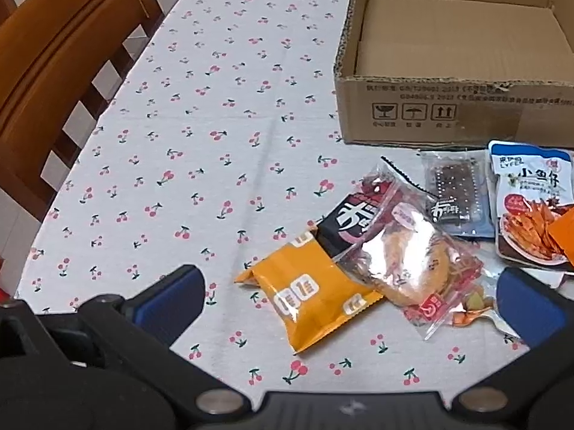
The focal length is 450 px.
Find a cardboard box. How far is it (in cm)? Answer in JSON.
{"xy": [472, 51], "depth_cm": 45.4}
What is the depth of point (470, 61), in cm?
44.4
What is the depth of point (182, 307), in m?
0.118
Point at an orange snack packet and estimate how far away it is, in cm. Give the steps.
Location: (308, 290)
Edge pixels: (276, 251), (339, 326)
Span in pixels = sqrt((339 - 276)^2 + (326 - 251)^2) = 98 px
Real span ≈ 6.6 cm
Depth = focal length * real span / span in pixels = 450 * 6.6 / 98 = 30.3 cm
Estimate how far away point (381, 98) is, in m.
0.348
